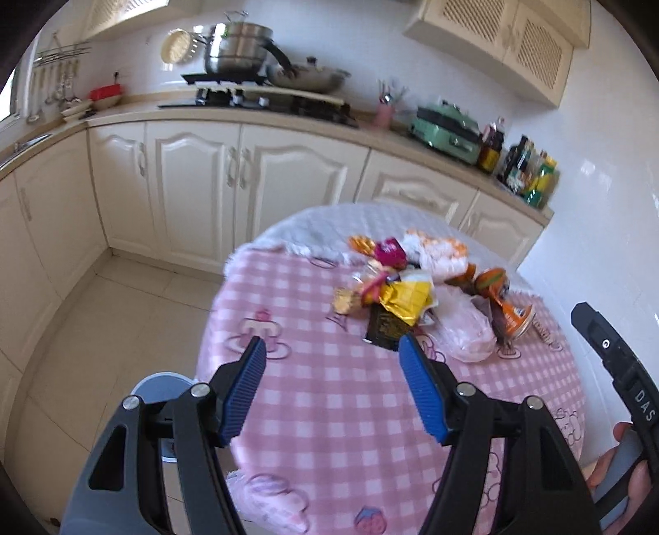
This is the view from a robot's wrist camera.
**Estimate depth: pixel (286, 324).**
227 mm

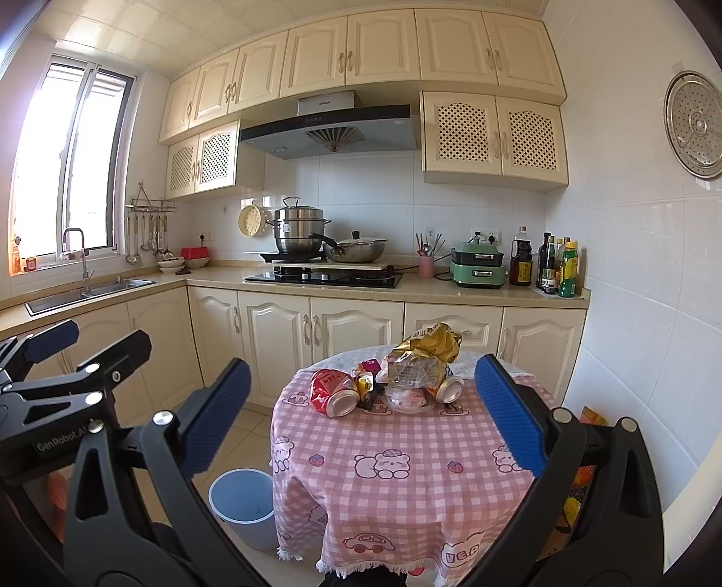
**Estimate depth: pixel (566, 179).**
1063 mm

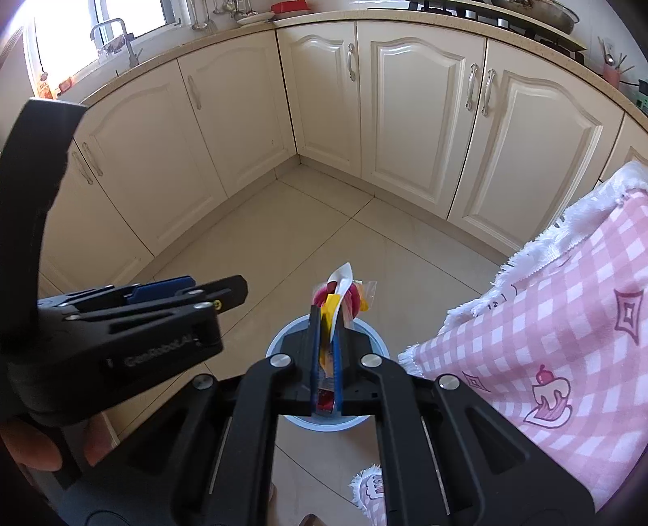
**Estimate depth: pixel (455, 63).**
462 mm

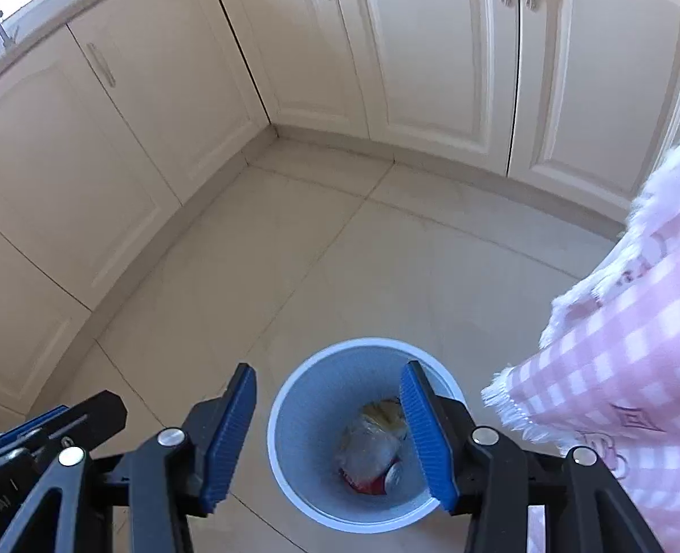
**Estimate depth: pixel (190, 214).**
1046 mm

